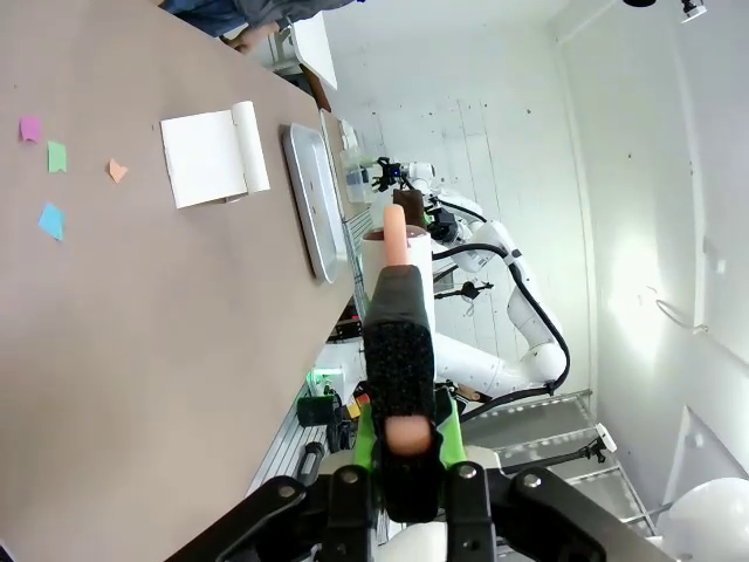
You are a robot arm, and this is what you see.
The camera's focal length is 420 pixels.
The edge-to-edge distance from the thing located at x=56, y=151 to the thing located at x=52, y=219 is 3 centimeters.
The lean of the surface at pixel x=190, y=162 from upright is 42 deg.
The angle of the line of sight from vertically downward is 81 deg.
